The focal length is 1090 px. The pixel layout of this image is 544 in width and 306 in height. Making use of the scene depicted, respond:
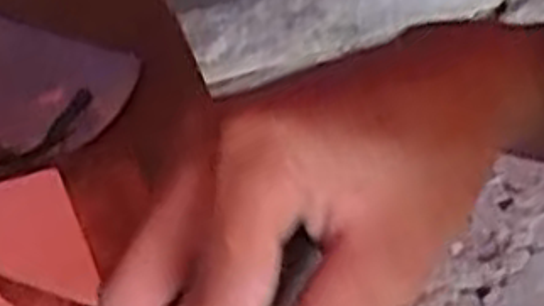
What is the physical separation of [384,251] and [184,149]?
0.189 feet

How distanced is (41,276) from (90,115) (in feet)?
0.398

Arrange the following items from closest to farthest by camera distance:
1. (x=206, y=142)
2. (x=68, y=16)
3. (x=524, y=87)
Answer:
(x=206, y=142) → (x=524, y=87) → (x=68, y=16)

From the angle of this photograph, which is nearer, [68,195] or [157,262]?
[157,262]

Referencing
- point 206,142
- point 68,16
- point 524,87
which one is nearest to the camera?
point 206,142

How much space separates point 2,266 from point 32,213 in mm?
35

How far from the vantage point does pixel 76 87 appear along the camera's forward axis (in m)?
0.615

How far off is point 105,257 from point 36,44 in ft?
0.607

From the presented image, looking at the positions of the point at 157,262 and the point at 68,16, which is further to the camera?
the point at 68,16

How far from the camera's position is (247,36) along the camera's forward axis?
1.799 meters

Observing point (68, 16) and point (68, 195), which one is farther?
point (68, 16)

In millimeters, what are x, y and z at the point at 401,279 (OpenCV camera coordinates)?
(33, 33, 287)

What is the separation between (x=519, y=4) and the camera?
6.406 feet

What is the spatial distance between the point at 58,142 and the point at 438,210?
323mm

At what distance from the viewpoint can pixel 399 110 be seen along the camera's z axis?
28.7cm

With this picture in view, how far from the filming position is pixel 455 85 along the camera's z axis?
1.002 feet

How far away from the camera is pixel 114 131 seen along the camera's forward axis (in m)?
0.593

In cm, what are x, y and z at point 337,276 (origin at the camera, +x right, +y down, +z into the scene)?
(1.7, 3.2, 28.5)

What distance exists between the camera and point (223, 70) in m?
1.790

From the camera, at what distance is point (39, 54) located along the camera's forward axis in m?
0.649

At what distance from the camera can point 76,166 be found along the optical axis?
1.848ft

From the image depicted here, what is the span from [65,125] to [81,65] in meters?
0.062

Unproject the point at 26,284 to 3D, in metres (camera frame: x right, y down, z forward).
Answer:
(-0.114, 0.061, 0.499)
